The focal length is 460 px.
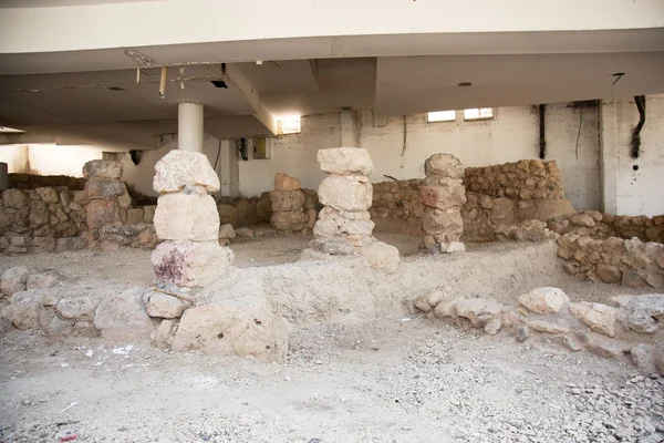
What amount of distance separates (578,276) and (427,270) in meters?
3.39

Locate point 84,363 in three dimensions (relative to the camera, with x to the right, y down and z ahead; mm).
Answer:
(-2226, 1280, 4113)

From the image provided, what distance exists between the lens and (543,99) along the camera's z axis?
391 inches

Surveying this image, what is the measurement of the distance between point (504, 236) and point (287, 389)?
722cm

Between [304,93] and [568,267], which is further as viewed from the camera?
[304,93]

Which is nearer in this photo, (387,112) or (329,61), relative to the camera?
(329,61)

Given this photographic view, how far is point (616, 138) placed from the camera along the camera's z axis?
11.3m

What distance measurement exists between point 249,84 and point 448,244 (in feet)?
16.9

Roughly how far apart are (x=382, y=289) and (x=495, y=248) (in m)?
2.95

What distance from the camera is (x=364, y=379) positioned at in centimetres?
400

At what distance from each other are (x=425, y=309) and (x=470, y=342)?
3.50 feet

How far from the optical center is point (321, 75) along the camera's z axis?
9.59 metres

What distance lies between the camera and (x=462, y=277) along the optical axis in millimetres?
6785

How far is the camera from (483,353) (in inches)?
176

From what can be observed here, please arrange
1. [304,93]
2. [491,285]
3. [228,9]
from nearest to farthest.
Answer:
1. [228,9]
2. [491,285]
3. [304,93]

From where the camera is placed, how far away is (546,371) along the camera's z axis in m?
3.99

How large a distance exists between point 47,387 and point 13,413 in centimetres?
45

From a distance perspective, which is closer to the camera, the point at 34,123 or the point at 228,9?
the point at 228,9

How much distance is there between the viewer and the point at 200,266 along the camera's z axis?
4797 millimetres

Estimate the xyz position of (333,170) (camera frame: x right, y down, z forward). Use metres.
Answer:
(0.02, -0.71, 6.27)

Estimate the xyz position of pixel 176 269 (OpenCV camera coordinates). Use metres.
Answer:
(-1.63, 0.50, 4.78)

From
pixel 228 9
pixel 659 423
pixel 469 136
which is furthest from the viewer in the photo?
pixel 469 136

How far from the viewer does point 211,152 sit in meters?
14.4
